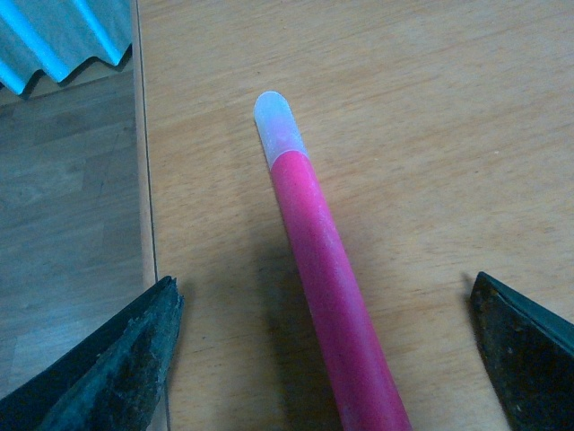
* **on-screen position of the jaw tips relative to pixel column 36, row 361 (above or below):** Above.
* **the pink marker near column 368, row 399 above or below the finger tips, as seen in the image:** Below.
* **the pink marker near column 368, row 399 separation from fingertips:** 0.03 meters.
